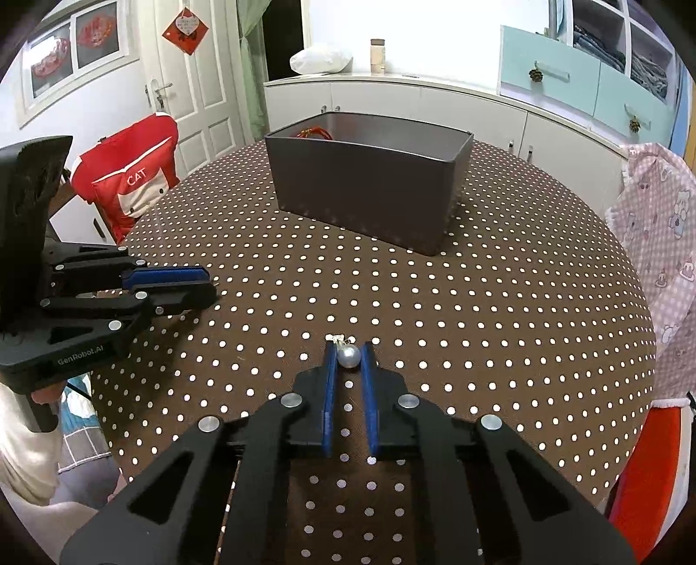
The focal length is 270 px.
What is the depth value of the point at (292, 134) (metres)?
Roughly 0.200 m from the viewpoint.
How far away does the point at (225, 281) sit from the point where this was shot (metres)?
I'd estimate 0.165 m.
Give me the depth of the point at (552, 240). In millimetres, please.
183 mm or so.
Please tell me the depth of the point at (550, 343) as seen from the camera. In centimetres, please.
I'd say 12.0 cm.
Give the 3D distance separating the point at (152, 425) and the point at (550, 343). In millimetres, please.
Close to 224 mm.
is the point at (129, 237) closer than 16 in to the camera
Yes.
